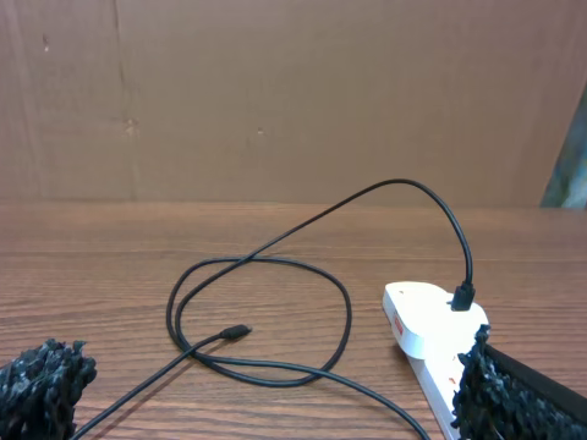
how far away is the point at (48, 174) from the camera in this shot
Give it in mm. 592 mm or so.
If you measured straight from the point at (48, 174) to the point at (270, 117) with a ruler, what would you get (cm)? roughly 35.4 cm
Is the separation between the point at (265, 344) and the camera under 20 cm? no
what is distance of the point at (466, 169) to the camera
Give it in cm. 64.4 cm or so.
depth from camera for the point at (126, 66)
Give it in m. It's roughly 0.538 m from the lens.
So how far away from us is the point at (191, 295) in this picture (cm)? It's about 40.6 cm away.
